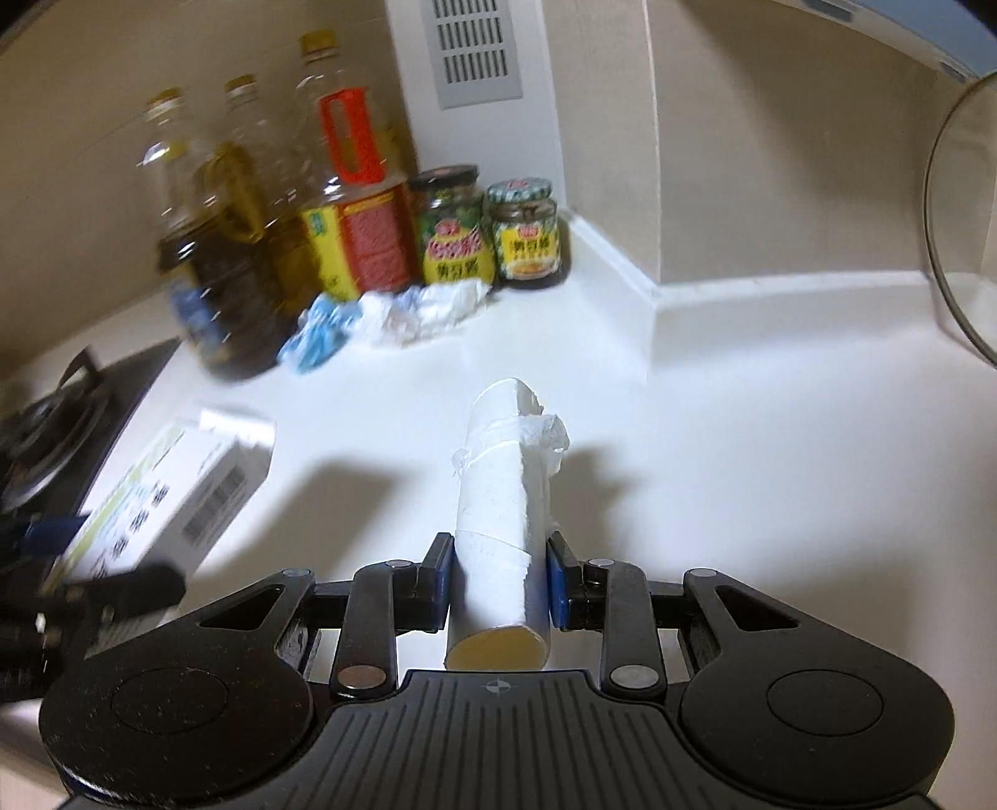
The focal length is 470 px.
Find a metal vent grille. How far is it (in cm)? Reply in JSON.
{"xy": [472, 43], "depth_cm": 32.6}
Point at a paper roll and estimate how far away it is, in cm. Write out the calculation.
Pixel: (506, 462)
Edges: (457, 521), (550, 530)
Size in the image = √((550 - 457)² + (530 - 521)²) = 93 px
True size ≈ 2.5 cm
Depth = focal length × true size / size in the image = 470 × 2.5 / 93 = 12.6 cm
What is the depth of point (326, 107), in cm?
31.2
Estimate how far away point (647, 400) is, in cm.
28.4
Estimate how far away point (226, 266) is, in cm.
32.7
